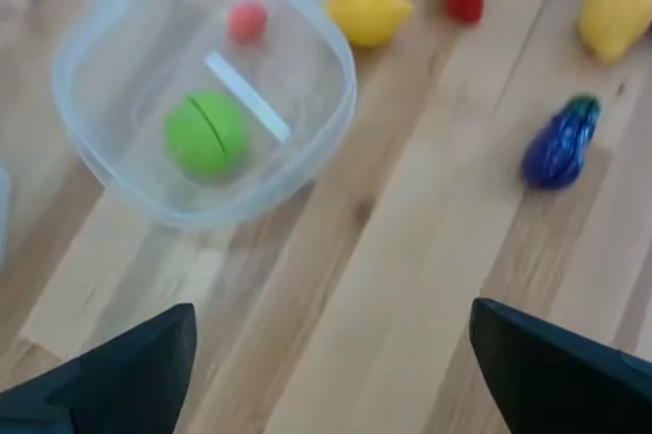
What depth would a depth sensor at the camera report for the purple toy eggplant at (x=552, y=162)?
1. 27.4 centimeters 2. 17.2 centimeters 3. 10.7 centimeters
1
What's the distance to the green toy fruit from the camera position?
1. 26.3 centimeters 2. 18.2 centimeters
1
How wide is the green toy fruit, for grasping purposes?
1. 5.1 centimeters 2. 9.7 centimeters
1
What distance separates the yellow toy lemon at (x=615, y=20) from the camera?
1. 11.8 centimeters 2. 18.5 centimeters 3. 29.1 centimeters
3
